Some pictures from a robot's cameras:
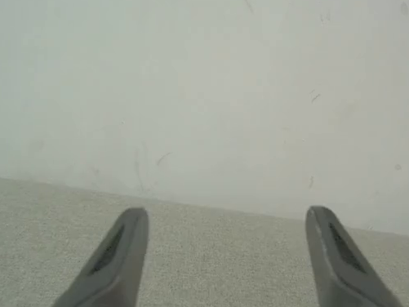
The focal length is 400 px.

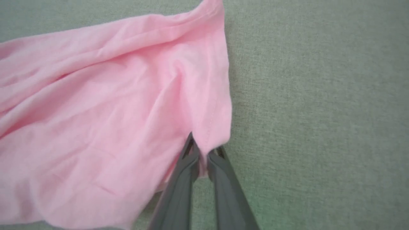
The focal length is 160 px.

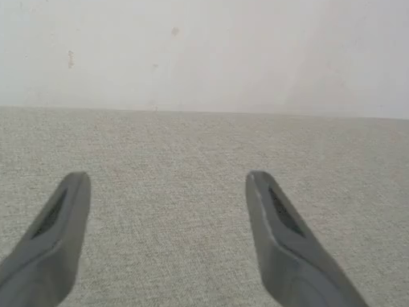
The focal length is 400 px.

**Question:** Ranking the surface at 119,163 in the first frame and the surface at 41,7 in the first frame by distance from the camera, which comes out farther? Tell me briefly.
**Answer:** Farther: the surface at 119,163 in the first frame

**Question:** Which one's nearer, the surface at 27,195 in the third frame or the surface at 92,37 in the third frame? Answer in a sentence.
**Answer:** The nearer one is the surface at 27,195 in the third frame.

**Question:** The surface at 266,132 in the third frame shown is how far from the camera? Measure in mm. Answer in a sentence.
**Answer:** I'd say 383 millimetres.

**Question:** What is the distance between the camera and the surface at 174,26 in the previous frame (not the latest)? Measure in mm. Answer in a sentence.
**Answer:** It's about 142 millimetres away.

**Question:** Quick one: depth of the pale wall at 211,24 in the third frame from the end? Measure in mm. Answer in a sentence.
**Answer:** That's 517 millimetres.

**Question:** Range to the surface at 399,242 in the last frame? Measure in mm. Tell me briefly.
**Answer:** Approximately 269 millimetres.

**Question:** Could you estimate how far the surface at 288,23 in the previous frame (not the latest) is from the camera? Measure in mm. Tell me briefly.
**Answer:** Close to 166 millimetres.

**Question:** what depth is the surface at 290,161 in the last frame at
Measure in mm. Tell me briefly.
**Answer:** 337 millimetres from the camera.

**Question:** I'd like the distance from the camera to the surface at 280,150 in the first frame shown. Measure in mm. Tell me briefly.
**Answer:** Somewhere near 580 millimetres.

